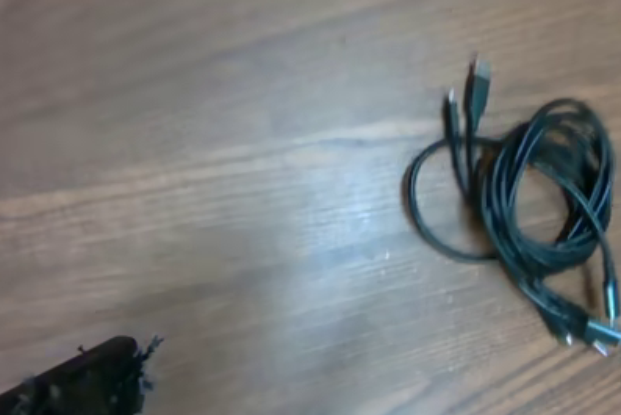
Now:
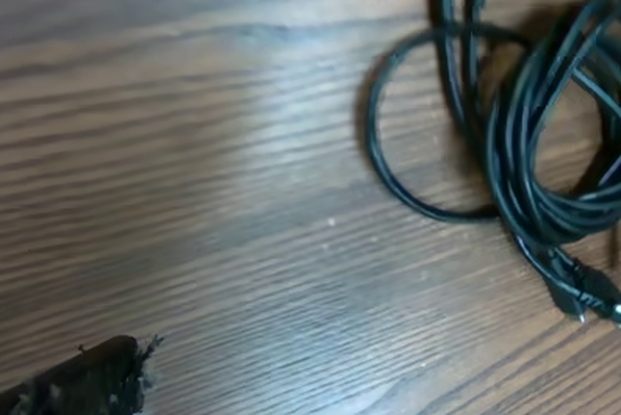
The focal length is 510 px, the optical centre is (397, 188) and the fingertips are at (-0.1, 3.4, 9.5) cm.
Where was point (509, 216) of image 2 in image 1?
[503, 255]
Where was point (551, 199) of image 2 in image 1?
[530, 242]
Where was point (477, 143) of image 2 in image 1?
[478, 208]
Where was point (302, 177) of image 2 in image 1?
[369, 227]
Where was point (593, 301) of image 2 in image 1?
[571, 320]
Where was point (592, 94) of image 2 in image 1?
[551, 178]
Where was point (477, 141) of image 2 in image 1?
[480, 208]
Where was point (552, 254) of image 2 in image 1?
[539, 287]
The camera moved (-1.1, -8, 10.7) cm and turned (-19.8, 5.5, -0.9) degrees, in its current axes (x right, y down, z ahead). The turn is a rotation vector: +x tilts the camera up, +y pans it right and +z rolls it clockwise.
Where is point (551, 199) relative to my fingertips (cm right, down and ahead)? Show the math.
Same point in image 1: (530, 242)
Lens distortion: small
Without the rotation = (530, 242) rotated by (19.8, -5.5, 0.9) degrees = (481, 65)
Parallax in y = 65 - 199 = -134 px
Pixels from centre = 65 - 188 = -123 px
Depth = (focal length × move down - pixels from centre × move ahead) / parallax = (510 × (-8) - (-123) × 10.7) / (-134) = (-4080 - (-1316.1)) / (-134) = -2763.9 / (-134) = 20.6 cm
Right of the camera = (x - centre x) × depth / focal length = (551 - 397) × 20.6 / 510 = 6.2 cm
Down from the camera = (y - centre y) × depth / focal length = (199 - 188) × 20.6 / 510 = 0.4 cm
Offset = (right, down, depth) - fingertips = (6.2, 0.4, 20.6) - (-0.1, 3.4, 9.5) = (6.3, -3.0, 11.1) cm
Between the fingers? no
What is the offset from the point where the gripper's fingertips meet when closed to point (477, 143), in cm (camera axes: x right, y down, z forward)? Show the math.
Same point in image 1: (478, 208)
Lens distortion: small
Without the rotation = (478, 208) rotated by (19.8, -5.5, 0.9) degrees = (432, 28)
Parallax in y = 28 - 143 = -115 px
Pixels from centre = 28 - 188 = -160 px
Depth = (focal length × move down - pixels from centre × move ahead) / parallax = (510 × (-8) - (-160) × 10.7) / (-115) = (-4080 - (-1712)) / (-115) = -2368 / (-115) = 20.6 cm
Right of the camera = (x - centre x) × depth / focal length = (477 - 397) × 20.6 / 510 = 3.2 cm
Down from the camera = (y - centre y) × depth / focal length = (143 - 188) × 20.6 / 510 = -1.8 cm
Offset = (right, down, depth) - fingertips = (3.2, -1.8, 20.6) - (-0.1, 3.4, 9.5) = (3.3, -5.2, 11.1) cm
Between the fingers? no
